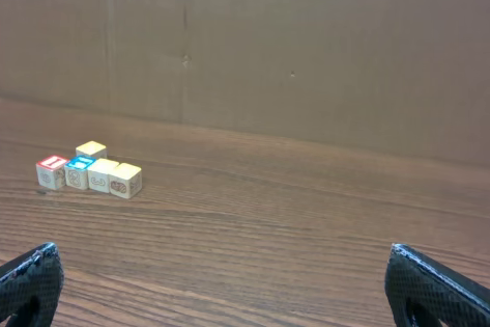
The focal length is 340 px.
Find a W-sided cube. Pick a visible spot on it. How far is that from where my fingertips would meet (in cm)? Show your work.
Where the fingertips would meet: pixel (221, 262), depth ≈ 9.5 cm
W-sided cube: pixel (51, 171), depth ≈ 41.5 cm
Ahead = object depth − fingertip depth = 41.5 − 9.5 = 32.0 cm
Right of the fingertips ≈ -21.1 cm
Down from the fingertips ≈ 0.6 cm
Total distance = √(ahead² + right² + down²) = √(32.0² + (-21.1)² + 0.6²) = 38.3 cm
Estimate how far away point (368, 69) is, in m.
0.554
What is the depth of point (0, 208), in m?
0.386
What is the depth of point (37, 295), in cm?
8.3
